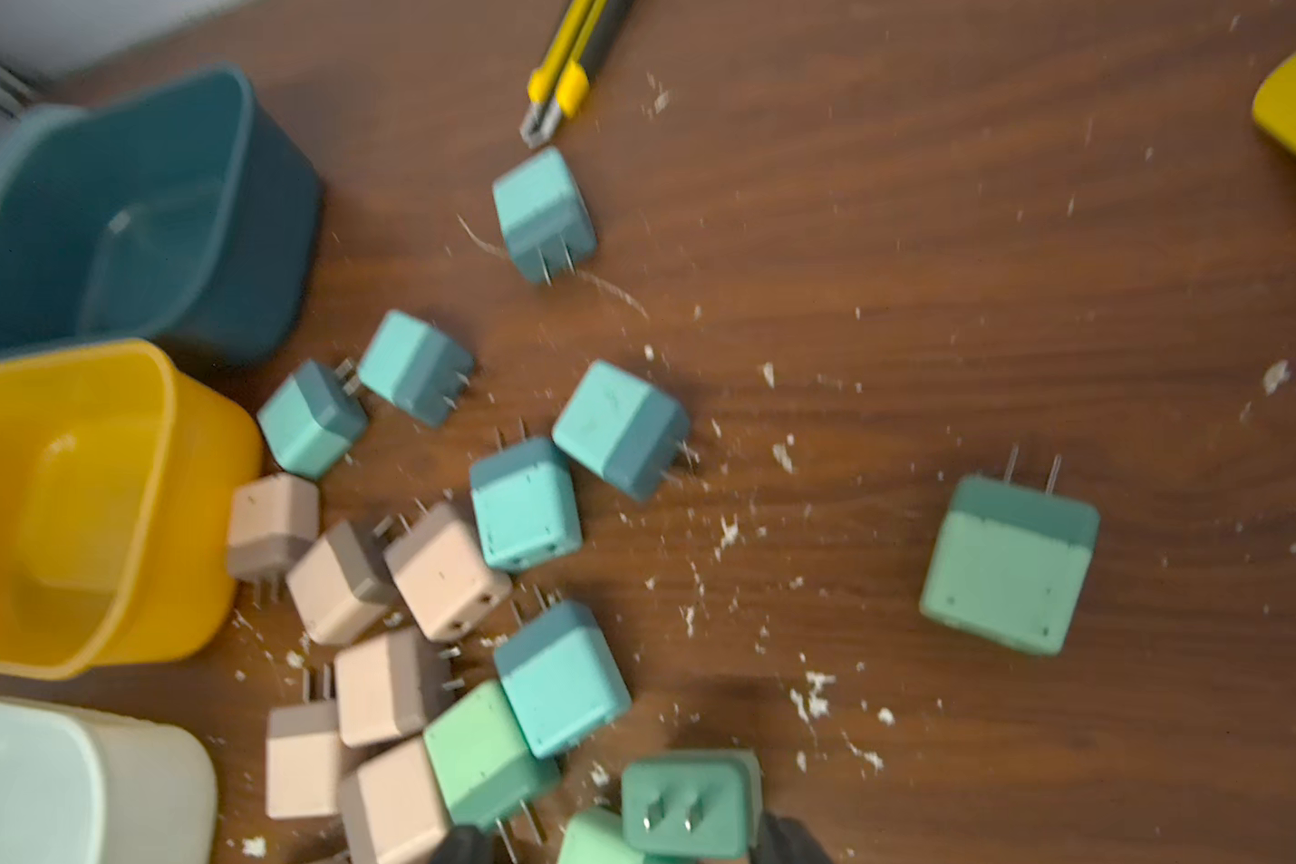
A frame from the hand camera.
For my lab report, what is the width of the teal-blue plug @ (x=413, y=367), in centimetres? The teal-blue plug @ (x=413, y=367): about 5.6 centimetres.
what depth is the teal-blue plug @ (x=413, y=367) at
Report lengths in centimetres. It's 32.1 centimetres away.
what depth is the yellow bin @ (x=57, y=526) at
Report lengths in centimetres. It's about 43.7 centimetres away.
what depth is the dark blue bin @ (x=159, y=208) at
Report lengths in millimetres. Depth: 455 millimetres.
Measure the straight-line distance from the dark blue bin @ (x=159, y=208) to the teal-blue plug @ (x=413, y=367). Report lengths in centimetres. Somewhere around 30.3 centimetres.
